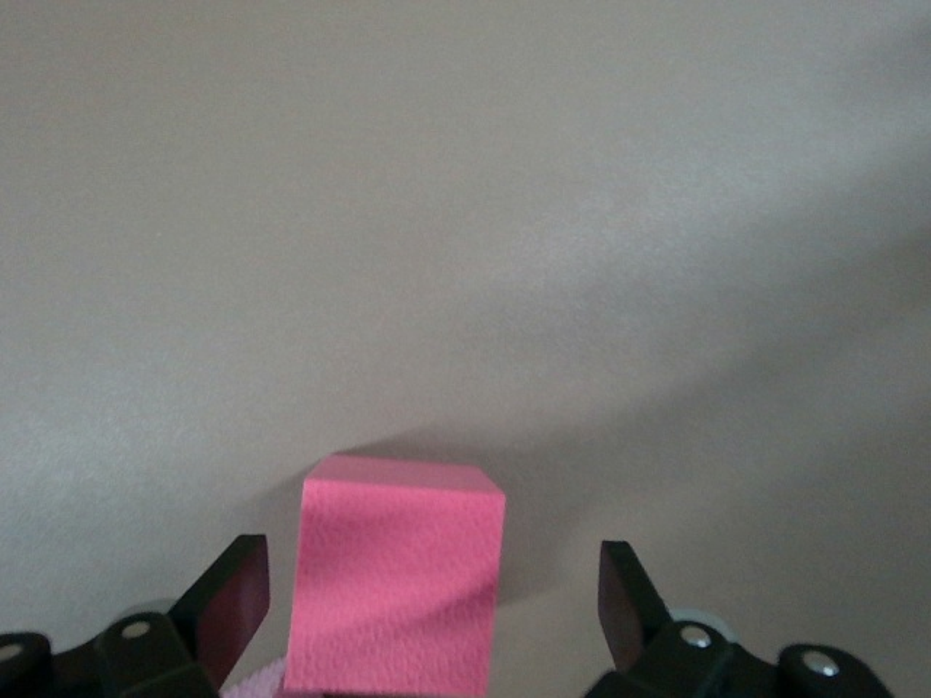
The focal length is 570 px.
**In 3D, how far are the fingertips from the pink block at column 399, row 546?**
Straight-line range from the fingertips to the pink block at column 399, row 546: 1.4cm.

